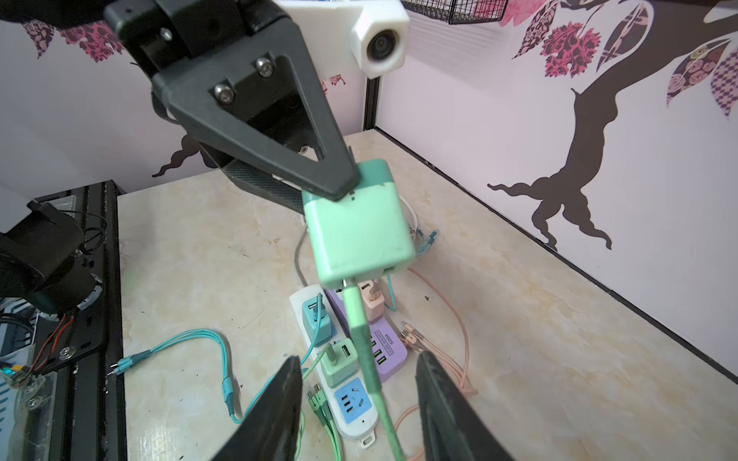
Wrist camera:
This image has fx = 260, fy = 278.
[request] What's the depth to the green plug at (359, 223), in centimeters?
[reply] Maybe 11 cm.
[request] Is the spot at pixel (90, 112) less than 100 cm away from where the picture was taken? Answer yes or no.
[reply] yes
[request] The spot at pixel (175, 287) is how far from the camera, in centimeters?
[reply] The camera is 42 cm from the spot at pixel (175, 287).
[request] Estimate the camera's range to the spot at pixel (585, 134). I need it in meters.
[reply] 0.47 m from the camera.
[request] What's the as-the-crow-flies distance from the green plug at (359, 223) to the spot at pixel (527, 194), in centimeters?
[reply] Straight line: 61 cm.
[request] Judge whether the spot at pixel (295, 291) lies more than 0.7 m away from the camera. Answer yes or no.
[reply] no
